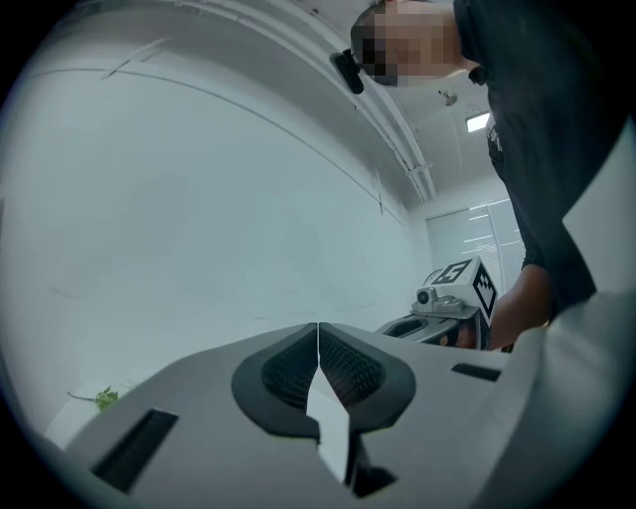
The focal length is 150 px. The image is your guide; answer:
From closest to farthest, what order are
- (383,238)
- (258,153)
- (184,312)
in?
(184,312), (258,153), (383,238)

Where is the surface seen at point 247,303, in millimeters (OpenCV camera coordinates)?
(-272, 192, 530)

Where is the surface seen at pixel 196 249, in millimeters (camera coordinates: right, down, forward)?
(-424, -17, 435)

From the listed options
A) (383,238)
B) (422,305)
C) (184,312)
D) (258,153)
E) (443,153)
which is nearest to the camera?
(422,305)

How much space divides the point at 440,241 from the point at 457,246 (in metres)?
0.272

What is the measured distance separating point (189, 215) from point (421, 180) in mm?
2560

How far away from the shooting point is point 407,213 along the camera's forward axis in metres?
2.291

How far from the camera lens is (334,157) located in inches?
41.67

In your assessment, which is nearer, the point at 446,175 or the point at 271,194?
the point at 271,194

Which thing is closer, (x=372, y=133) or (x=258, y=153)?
(x=258, y=153)

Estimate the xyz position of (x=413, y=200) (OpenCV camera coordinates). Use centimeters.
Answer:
(162.9, -92.1, 223.7)

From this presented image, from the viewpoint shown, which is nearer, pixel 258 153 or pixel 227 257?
pixel 227 257

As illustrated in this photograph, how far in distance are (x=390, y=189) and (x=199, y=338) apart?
2.330 m

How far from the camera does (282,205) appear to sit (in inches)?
27.53

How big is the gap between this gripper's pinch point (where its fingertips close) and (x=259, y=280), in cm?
53.1

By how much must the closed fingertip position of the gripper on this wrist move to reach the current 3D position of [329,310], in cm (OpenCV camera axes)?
(5.2, 26.3, 69.4)

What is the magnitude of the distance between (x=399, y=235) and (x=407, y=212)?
814mm

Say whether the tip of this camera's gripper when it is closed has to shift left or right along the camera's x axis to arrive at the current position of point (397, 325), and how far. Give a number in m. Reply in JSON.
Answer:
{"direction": "right", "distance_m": 0.099}

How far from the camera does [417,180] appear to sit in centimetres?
171.3

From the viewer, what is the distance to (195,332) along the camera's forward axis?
0.386 m

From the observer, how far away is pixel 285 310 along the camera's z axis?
2.069ft

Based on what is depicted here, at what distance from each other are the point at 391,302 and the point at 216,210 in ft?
5.112

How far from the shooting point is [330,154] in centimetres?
102.9

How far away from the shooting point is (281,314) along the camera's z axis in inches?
24.22

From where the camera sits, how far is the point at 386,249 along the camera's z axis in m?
1.432

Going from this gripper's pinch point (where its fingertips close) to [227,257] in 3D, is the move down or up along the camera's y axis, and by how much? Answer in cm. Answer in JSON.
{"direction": "up", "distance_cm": 3.9}

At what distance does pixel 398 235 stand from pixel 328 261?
1368 millimetres
